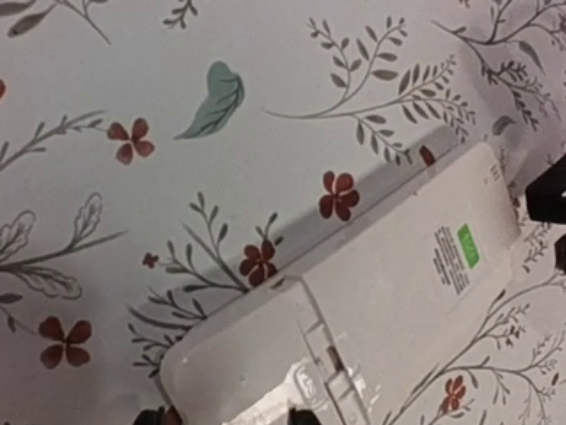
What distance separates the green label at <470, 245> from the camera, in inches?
Close to 6.5 inches.
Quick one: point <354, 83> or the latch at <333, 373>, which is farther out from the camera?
It's point <354, 83>.
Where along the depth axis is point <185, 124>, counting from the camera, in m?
0.133 meters from the camera.
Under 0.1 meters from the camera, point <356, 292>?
no
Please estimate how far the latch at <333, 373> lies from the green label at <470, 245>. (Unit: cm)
I'd say 7.0 centimeters.
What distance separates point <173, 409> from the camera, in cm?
12.3 centimeters or so.
